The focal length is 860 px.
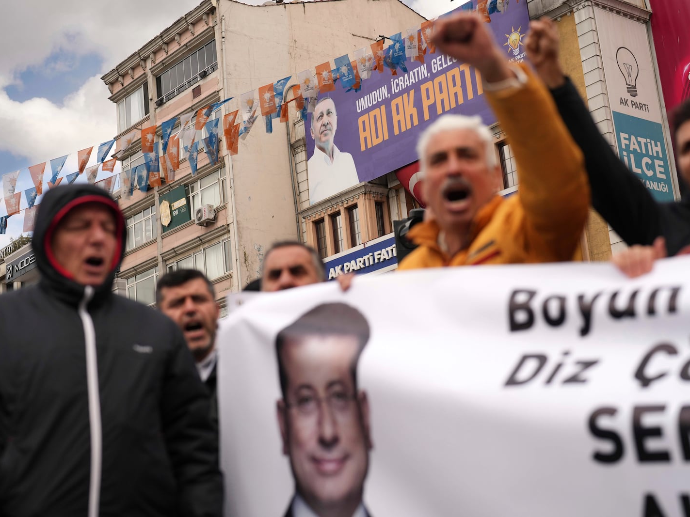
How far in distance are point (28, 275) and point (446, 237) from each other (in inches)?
1473

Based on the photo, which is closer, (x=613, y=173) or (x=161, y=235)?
(x=613, y=173)

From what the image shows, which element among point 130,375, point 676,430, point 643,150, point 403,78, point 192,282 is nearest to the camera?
point 676,430

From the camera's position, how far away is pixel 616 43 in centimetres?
1727

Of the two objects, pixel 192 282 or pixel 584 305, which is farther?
pixel 192 282

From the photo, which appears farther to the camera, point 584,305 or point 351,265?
point 351,265

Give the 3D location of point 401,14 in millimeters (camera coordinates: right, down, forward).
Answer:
(1898, -8172, 28567)

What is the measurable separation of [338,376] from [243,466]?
51 centimetres

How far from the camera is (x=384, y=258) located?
67.8 feet

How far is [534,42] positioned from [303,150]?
2228 cm

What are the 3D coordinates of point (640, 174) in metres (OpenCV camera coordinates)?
(5.66, -1.61, 16.29)

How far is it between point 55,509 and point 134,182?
17.2m

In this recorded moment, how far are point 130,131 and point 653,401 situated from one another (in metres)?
29.1

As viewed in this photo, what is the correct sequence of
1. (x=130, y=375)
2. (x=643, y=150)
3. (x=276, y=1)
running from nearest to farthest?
(x=130, y=375), (x=643, y=150), (x=276, y=1)

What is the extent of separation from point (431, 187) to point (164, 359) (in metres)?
1.00

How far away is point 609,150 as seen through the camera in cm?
268

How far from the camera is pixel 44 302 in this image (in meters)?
2.61

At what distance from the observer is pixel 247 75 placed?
2605cm

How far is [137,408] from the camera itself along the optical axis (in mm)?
2542

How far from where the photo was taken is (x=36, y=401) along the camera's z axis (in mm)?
2419

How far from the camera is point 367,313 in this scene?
291 centimetres

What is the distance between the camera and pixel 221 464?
311 cm

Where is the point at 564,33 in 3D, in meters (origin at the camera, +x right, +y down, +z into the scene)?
(4.59, -4.72, 17.82)
